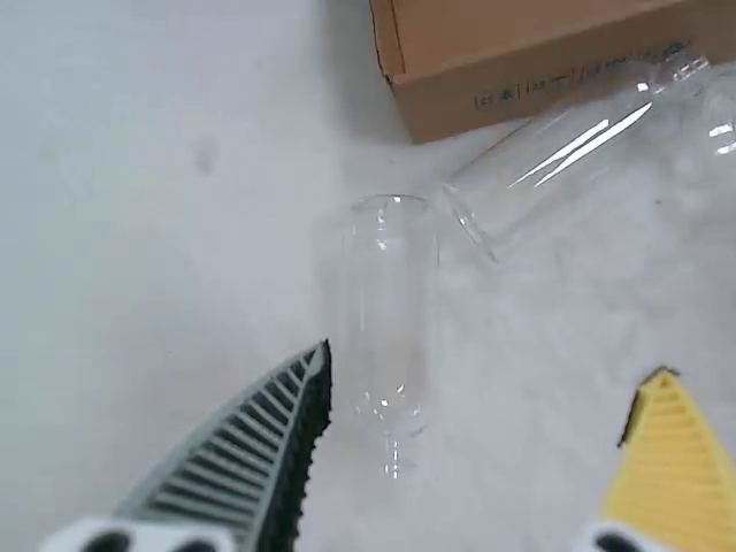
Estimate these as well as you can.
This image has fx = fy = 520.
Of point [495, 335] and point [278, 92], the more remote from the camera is point [278, 92].
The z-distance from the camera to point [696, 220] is 211 mm.
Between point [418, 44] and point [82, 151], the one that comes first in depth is point [418, 44].
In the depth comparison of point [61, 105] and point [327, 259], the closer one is point [327, 259].
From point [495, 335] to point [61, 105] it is 349 mm.
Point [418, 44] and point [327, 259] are 132 mm apart.
